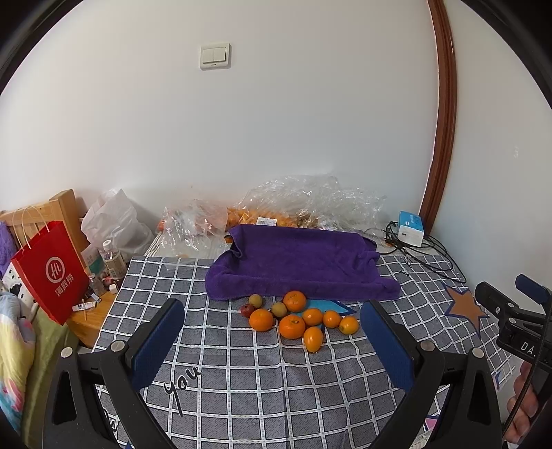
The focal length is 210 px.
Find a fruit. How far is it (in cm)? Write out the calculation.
Location: (293, 316)
Edges: (278, 327), (306, 327)
Span in the image = 306 - 278 = 28 px
Actual span ~ 4.4 cm
Distance = focal length * actual span / span in the image = 210 * 4.4 / 28 = 33.0 cm
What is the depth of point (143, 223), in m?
0.632
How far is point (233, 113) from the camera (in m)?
0.531
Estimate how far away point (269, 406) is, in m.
0.220
